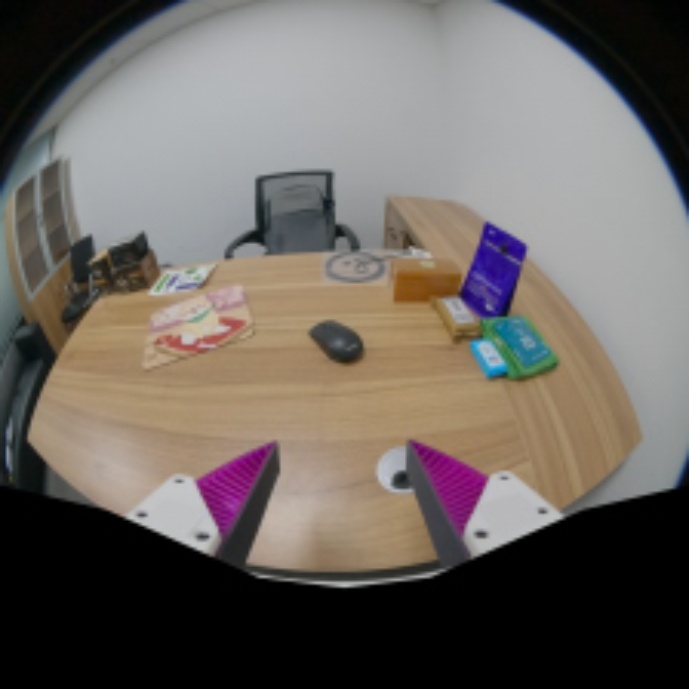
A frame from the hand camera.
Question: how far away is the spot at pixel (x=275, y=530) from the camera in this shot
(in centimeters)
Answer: 25.9 cm

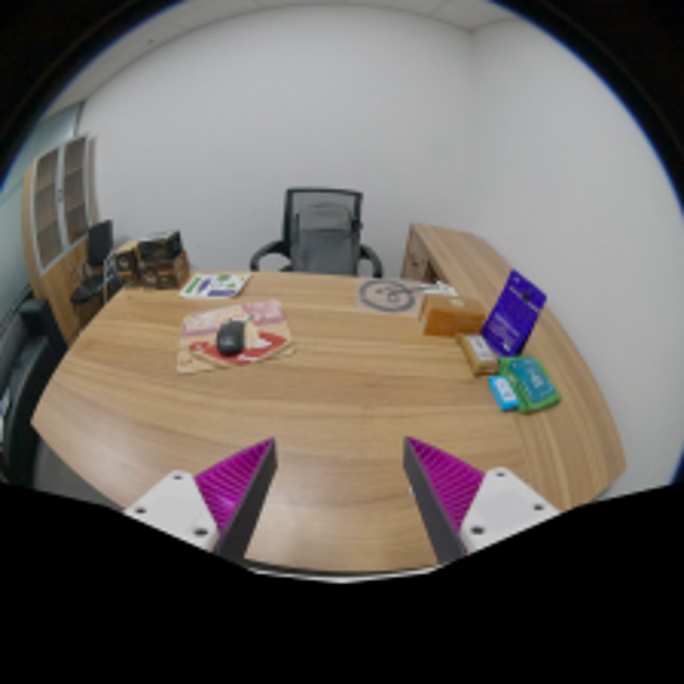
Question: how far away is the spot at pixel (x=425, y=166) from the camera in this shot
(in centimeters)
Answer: 142.7 cm

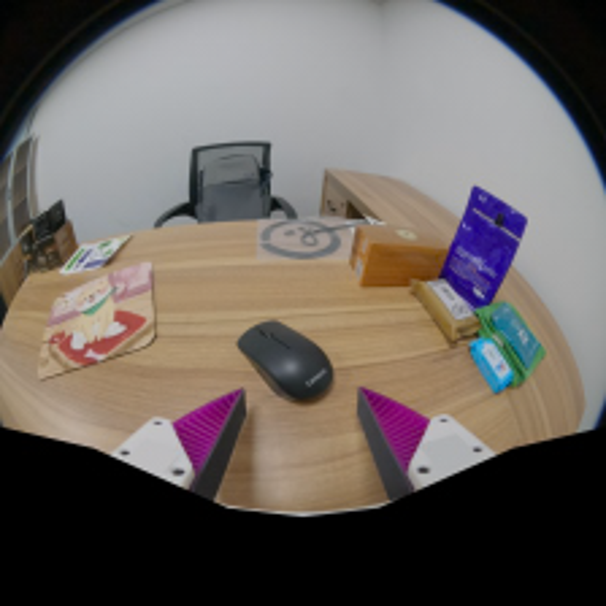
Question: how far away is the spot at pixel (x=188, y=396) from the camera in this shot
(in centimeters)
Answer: 20.2 cm

